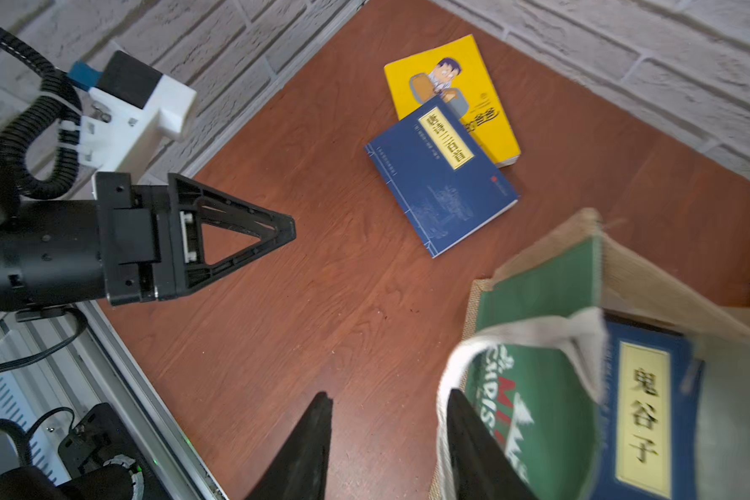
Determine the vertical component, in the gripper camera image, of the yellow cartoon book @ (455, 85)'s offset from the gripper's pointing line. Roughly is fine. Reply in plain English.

To line the gripper up with the yellow cartoon book @ (455, 85) in its own frame, it must move 0.10 m up.

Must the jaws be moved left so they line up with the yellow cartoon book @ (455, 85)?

No.

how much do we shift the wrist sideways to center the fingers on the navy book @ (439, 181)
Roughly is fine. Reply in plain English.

The side offset from the fingertips to the navy book @ (439, 181) works out to 0.06 m right.

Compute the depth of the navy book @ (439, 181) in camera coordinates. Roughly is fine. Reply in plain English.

Seen from the camera, the navy book @ (439, 181) lies at a depth of 0.38 m.

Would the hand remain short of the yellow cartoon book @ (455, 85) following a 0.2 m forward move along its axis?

Yes.

